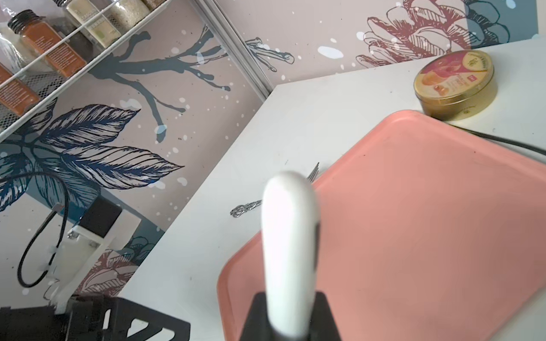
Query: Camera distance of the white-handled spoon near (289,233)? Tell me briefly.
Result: The camera is 6.5 cm from the white-handled spoon near (289,233).
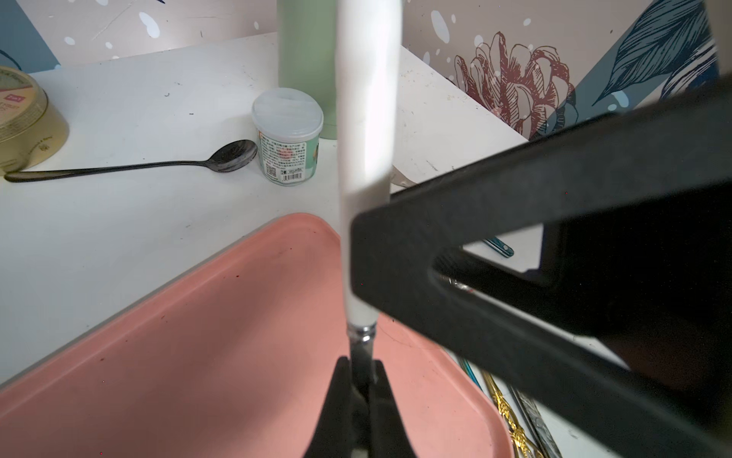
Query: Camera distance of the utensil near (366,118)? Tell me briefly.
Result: The camera is 5.7 cm from the utensil near (366,118).
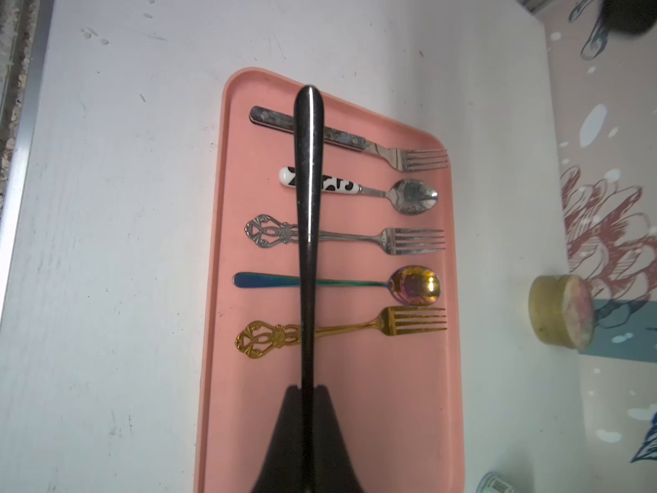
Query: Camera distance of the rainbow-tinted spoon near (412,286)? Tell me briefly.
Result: The camera is 28.4 cm from the rainbow-tinted spoon near (412,286).
